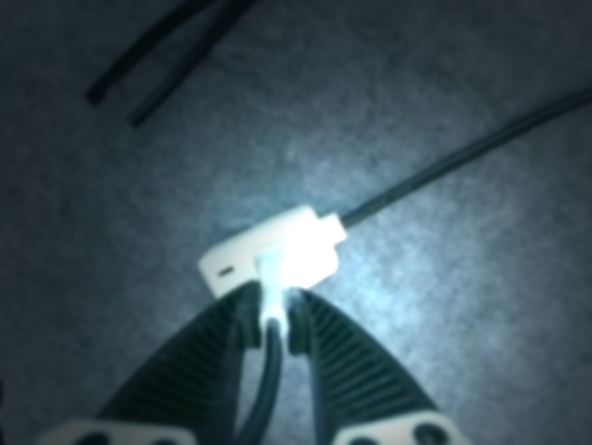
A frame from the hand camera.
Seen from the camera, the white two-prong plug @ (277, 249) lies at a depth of 15.1 centimeters.
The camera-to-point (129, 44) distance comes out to 15.8 centimeters.
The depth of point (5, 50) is 15.9 centimeters.
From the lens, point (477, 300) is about 17.6 centimeters away.
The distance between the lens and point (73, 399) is 18.9 centimeters.
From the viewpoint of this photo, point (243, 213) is 17.1 centimeters away.
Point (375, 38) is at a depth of 15.6 centimeters.
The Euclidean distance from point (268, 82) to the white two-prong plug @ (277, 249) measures 6.4 centimeters.
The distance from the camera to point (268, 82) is 16.0 centimeters.
